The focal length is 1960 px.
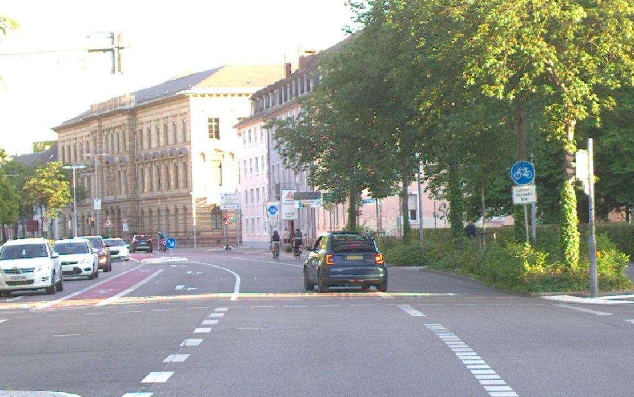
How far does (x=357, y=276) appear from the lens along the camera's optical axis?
4732 centimetres

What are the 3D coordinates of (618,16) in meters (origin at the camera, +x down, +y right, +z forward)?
(-3.97, 6.67, 43.16)

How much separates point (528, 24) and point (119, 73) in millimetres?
8736

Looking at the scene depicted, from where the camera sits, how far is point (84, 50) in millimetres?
41759

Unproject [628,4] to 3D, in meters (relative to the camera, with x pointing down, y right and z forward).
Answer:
(-4.06, 6.57, 41.24)

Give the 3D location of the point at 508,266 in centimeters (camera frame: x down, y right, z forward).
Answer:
(174, 499, 5082)

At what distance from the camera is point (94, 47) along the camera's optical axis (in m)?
41.8

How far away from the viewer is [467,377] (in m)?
20.2

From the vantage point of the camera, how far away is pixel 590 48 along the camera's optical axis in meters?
41.6

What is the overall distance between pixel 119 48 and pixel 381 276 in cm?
940

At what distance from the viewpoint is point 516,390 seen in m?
18.6

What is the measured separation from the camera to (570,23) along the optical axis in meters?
45.0

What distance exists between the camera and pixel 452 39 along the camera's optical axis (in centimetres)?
5022

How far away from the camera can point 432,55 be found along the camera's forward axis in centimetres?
4557
